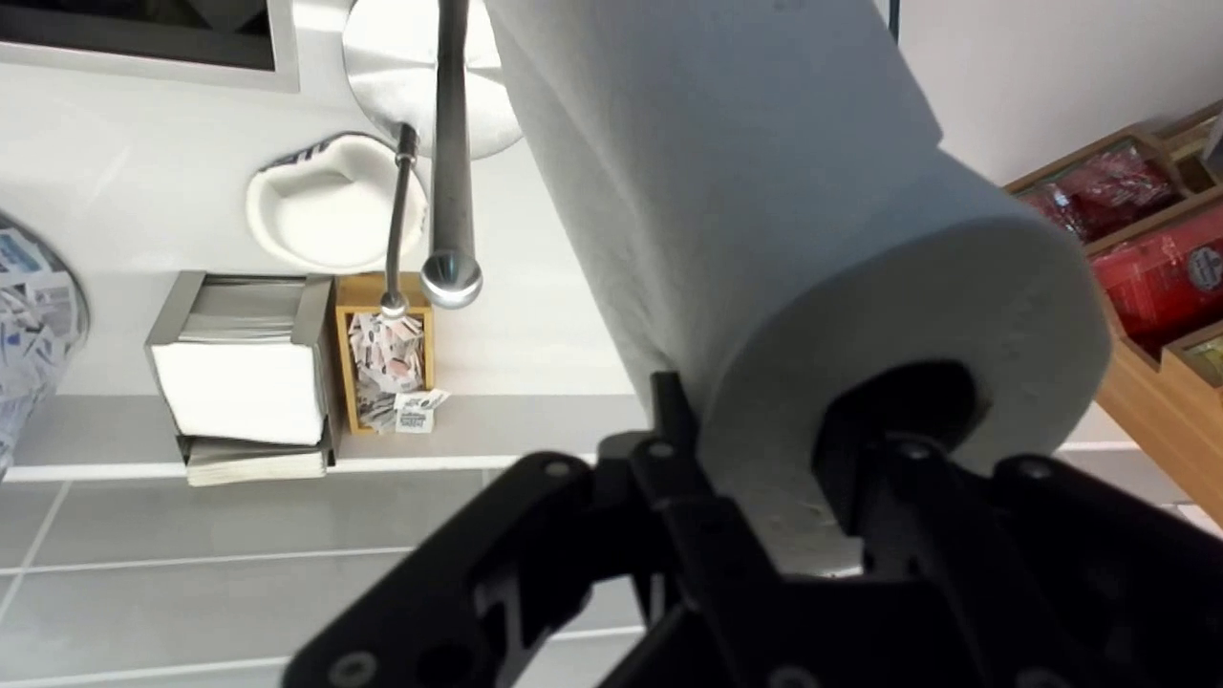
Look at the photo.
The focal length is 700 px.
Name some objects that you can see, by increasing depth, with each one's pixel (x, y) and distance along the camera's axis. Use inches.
1. metal paper towel holder: [383, 79]; 22.9 in
2. metal napkin dispenser: [309, 337]; 25.0 in
3. wooden compartment organizer: [1170, 404]; 25.7 in
4. red packet: [1166, 285]; 26.8 in
5. small wooden box: [355, 294]; 26.8 in
6. red packet: [1113, 189]; 29.2 in

